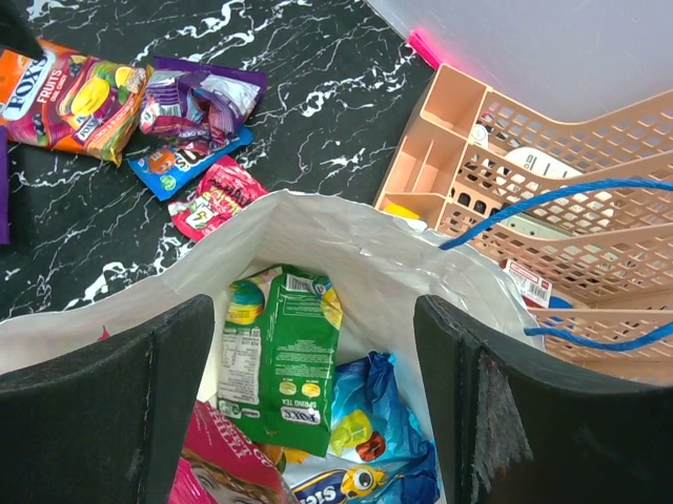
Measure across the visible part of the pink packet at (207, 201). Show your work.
Real size ≈ 10.1 cm
Opposite edges: (176, 224), (247, 173)
Apparent size = √((247 - 176)² + (224 - 173)²) = 87 px
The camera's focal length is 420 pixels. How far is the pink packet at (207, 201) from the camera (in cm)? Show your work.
Depth = focal length · real size / apparent size = 420 · 10.1 / 87 = 48.8 cm
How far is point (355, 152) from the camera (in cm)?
53.4
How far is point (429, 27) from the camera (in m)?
0.576
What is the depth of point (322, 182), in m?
0.515
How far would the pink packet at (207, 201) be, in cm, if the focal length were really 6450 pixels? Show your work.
Depth = focal length · real size / apparent size = 6450 · 10.1 / 87 = 748.8 cm
